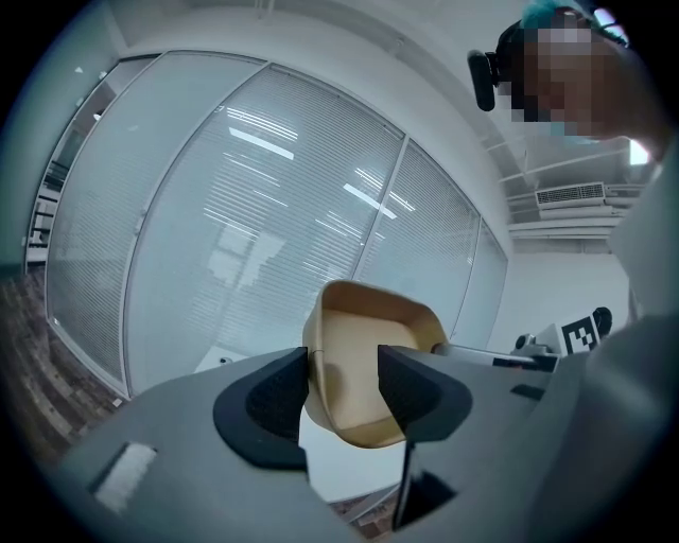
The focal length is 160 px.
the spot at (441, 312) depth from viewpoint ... 43 inches
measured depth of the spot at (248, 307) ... 26 inches
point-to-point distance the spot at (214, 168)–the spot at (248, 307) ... 27 inches
